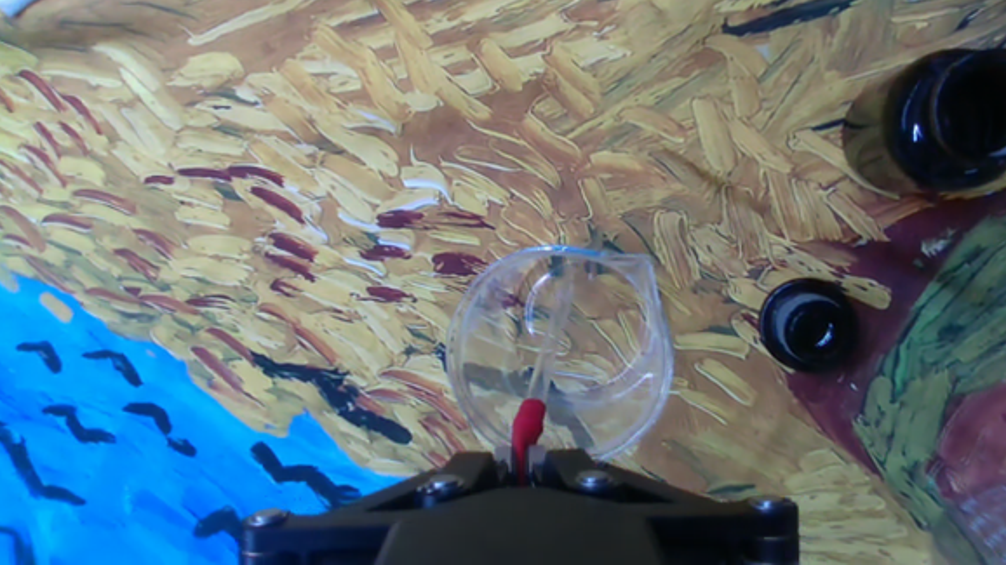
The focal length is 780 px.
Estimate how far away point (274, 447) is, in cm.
42.9
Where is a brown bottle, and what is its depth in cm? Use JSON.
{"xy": [963, 119], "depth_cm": 28.0}
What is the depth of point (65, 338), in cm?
44.3
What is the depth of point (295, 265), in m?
0.422
